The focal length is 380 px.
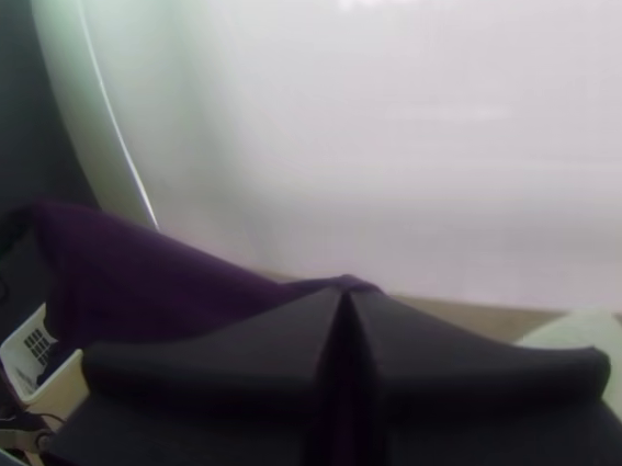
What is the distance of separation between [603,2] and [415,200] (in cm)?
52.5

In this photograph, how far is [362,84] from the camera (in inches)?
25.89

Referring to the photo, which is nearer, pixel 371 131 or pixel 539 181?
pixel 539 181

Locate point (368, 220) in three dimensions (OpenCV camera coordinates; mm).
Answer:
(128, -27, 840)

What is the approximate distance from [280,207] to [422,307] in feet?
1.472

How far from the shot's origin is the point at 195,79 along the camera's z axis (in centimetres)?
86.0

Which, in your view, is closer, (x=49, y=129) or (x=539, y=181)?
(x=539, y=181)

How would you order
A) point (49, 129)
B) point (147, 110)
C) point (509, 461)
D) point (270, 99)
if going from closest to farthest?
point (509, 461) < point (270, 99) < point (147, 110) < point (49, 129)

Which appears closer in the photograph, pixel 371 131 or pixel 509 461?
pixel 509 461

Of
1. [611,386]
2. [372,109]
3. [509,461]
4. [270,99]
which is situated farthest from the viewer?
[270,99]

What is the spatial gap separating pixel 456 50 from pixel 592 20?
0.240 meters

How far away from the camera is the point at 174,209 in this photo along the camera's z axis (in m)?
1.252

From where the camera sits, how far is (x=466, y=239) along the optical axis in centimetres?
73.0

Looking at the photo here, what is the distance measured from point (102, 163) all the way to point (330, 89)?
1.161m

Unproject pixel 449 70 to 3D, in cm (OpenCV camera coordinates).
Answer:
(22.9, -27.0, 55.9)

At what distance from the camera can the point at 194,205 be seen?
1169 mm

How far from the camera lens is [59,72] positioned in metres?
1.240

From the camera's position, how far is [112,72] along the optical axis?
1.031 meters

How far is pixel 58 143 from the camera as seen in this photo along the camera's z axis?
149.2 centimetres

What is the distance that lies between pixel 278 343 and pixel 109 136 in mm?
1462

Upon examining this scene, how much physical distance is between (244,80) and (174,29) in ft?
0.828

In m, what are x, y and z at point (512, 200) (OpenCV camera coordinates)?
(0.374, -0.056, 0.629)

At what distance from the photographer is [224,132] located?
0.914 meters
